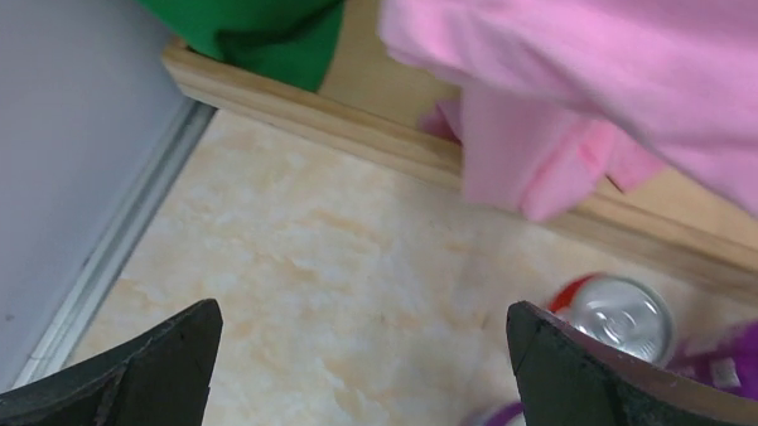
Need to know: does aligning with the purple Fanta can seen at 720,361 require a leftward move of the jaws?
No

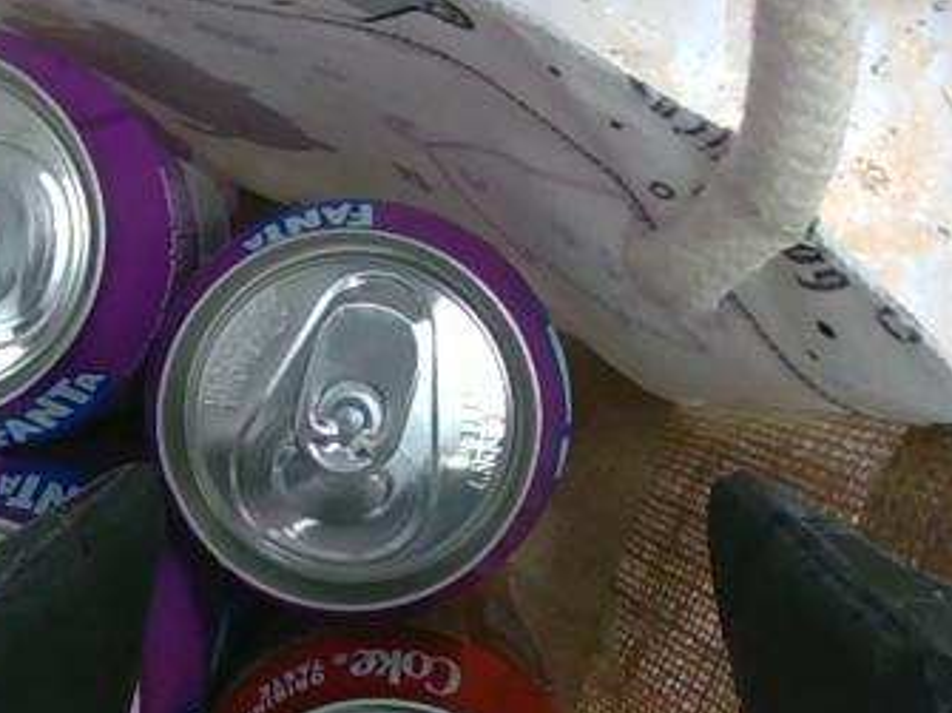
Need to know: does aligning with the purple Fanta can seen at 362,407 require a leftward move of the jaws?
Yes

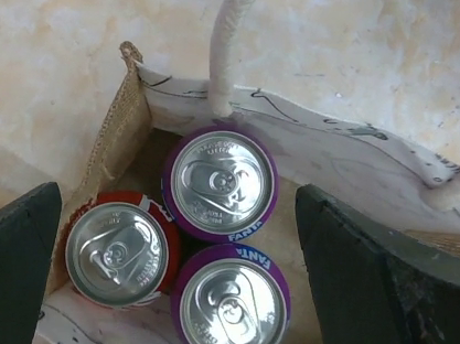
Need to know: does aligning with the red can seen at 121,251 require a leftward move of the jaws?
Yes

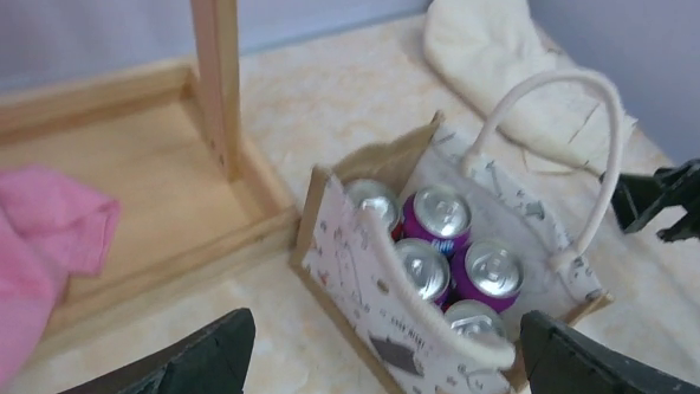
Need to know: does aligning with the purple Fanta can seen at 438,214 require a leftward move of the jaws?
No

